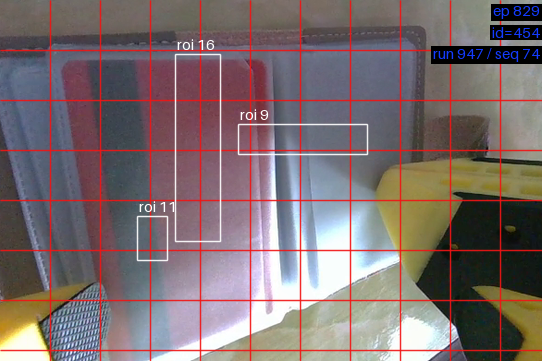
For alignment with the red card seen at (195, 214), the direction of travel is left.
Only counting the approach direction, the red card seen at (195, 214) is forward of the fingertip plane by 1.8 cm.
